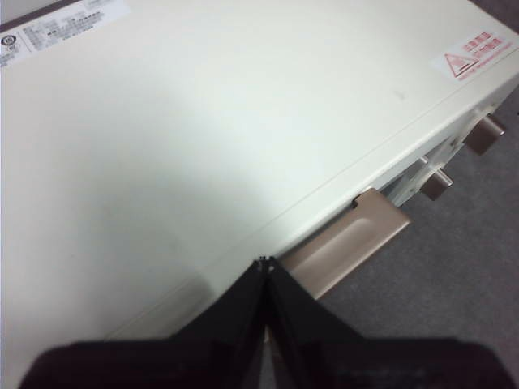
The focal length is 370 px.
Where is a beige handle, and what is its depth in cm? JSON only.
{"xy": [349, 244], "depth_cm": 16.7}
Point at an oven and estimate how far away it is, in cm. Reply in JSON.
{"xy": [187, 138], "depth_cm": 18.6}
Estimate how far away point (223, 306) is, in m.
0.093
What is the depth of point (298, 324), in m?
0.084
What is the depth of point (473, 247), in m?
0.377
